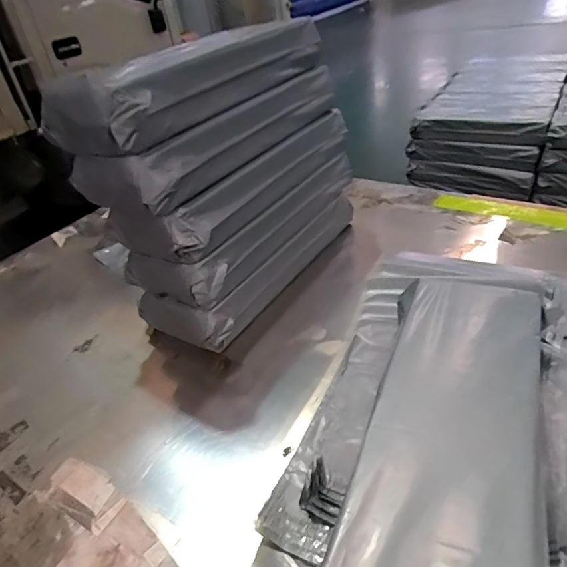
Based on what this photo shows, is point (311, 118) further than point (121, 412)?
Yes

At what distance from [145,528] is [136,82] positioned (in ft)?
2.29

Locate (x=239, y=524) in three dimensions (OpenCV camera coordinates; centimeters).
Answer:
(-6.2, 34.4, 65.0)

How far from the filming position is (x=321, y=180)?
3.938 ft

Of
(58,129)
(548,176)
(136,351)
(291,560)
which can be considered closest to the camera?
(291,560)

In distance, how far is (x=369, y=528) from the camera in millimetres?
521

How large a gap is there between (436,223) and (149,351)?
856 millimetres

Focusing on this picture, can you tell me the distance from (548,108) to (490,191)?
0.52m

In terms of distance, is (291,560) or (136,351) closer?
(291,560)

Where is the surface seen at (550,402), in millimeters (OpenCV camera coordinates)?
(436, 195, 743)

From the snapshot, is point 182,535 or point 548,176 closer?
point 182,535

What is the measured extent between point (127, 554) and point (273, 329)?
1.764ft

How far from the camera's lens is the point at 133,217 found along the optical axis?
0.85 meters

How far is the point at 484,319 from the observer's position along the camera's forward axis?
0.76 m

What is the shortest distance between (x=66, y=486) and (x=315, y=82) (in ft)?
3.44

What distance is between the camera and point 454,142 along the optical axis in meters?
2.43

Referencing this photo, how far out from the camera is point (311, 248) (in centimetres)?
120.1

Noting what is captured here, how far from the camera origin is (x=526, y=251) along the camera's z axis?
116.6cm

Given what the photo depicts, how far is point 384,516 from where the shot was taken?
21.01 inches

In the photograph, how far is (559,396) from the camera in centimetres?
76.1

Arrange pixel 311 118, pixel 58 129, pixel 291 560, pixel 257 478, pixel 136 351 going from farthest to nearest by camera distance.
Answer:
pixel 311 118 → pixel 136 351 → pixel 58 129 → pixel 257 478 → pixel 291 560

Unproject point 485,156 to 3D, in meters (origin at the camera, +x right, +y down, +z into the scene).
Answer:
(1.064, -0.672, 2.399)

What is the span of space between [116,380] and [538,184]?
2.22 metres
